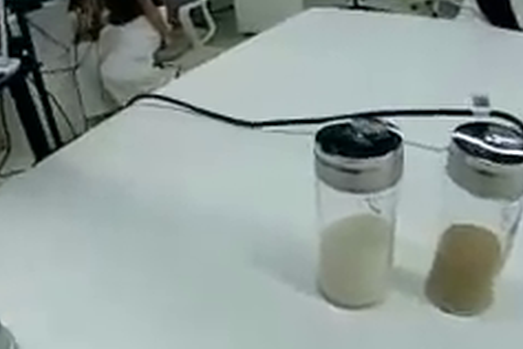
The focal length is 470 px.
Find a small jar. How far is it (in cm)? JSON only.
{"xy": [356, 151], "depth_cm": 25.1}
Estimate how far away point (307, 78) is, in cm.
66.9
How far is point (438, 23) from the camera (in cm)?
86.5
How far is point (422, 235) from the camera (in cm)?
36.0
